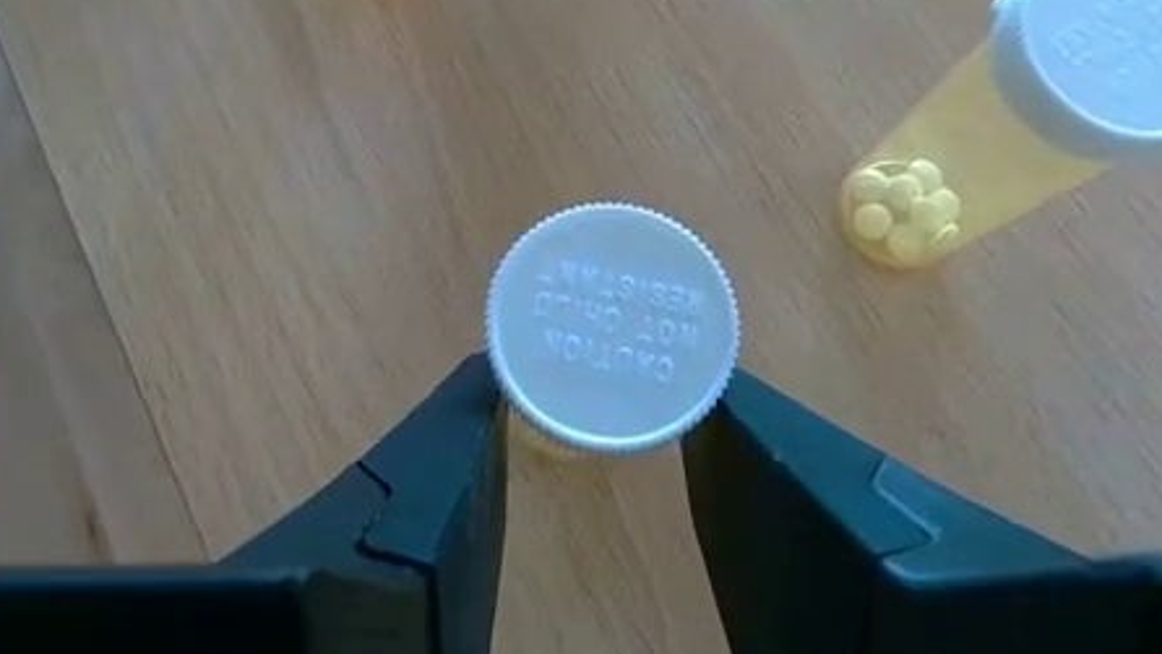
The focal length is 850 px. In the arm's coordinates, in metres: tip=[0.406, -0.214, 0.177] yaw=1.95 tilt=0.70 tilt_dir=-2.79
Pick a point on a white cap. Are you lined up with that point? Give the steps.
White cap: pixel (608, 311)
Where the gripper would land, going straight down: (606, 386)
Offset right in the picture ≈ -0.003 m
Offset up in the picture ≈ 0.004 m
Picture right, in the arm's axes = (cos(yaw), sin(yaw)) = (cos(1.95), sin(1.95)) = (-0.370, 0.929)
Picture up, in the arm's axes = (-sin(yaw), cos(yaw)) = (-0.929, -0.370)
Move = offset right × picture right + offset up × picture up = -0.003 × (-0.370, 0.929) + 0.004 × (-0.929, -0.370) = (-0.003, -0.004) m
New position = tip + move = (0.406, -0.214) + (-0.003, -0.004) = (0.403, -0.218) m
Distance to move = √((-0.003)² + (-0.004)²) = 0.005 m
Lined up (within 0.02 m)? 0.005 < 0.02, so yes
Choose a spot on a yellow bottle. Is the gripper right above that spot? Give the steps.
Yellow bottle: pixel (1095, 82)
Where the gripper would land, going straight down: (606, 386)
Offset right in the picture ≈ 0.054 m
Offset up in the picture ≈ 0.031 m
Picture right, in the arm's axes = (cos(yaw), sin(yaw)) = (cos(1.95), sin(1.95)) = (-0.370, 0.929)
Picture up, in the arm's axes = (-sin(yaw), cos(yaw)) = (-0.929, -0.370)
Move = offset right × picture right + offset up × picture up = 0.054 × (-0.370, 0.929) + 0.031 × (-0.929, -0.370) = (-0.049, 0.039) m
New position = tip + move = (0.406, -0.214) + (-0.049, 0.039) = (0.357, -0.175) m
Distance to move = √((-0.049)² + 0.039²) = 0.063 m
Lined up (within 0.02 m)? 0.063 ≥ 0.02, so no
